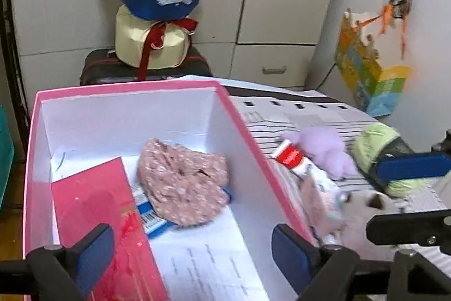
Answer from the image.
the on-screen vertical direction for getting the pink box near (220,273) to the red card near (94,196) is up
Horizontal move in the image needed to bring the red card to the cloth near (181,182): right.
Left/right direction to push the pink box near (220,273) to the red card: left.
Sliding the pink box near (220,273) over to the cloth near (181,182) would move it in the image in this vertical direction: up.
